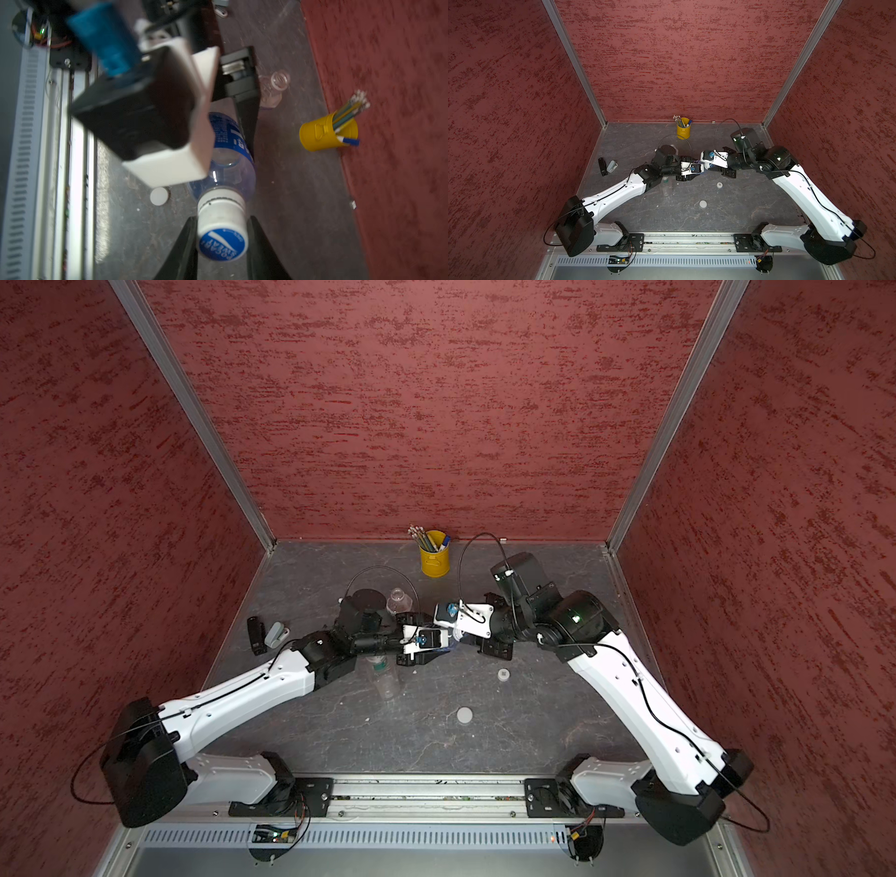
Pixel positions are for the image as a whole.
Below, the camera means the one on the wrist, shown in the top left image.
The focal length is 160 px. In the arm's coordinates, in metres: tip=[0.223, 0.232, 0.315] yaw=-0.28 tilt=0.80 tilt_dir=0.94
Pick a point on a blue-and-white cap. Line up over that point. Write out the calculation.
Blue-and-white cap: at (222, 242)
Where the gripper would land: (222, 226)
Error right in the image ≈ -0.005 m
Error up in the image ≈ -0.005 m
Image right, in the arm's axes = (cos(yaw), sin(yaw)) = (cos(-0.28), sin(-0.28)) = (0.961, -0.276)
Image up, in the arm's axes = (-sin(yaw), cos(yaw)) = (0.276, 0.961)
Move = error right × image right + error up × image up = -0.005 × (0.961, -0.276) + (-0.005) × (0.276, 0.961) = (-0.006, -0.003) m
Target = tip + move = (0.223, 0.232) + (-0.006, -0.003) = (0.217, 0.229) m
Length of the move = √((-0.006)² + (-0.003)²) = 0.007 m
Lined up to begin with (within 0.02 m)? 0.007 < 0.02, so yes
